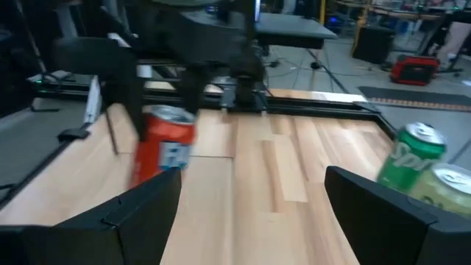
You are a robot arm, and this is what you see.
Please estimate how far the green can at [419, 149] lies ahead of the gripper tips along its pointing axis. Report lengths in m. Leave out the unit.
0.23
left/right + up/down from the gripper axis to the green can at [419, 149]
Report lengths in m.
0.27 to the right, 0.09 down
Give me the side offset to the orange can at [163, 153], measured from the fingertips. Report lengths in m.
0.09 to the left
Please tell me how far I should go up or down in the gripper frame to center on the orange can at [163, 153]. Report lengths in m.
0.05 down
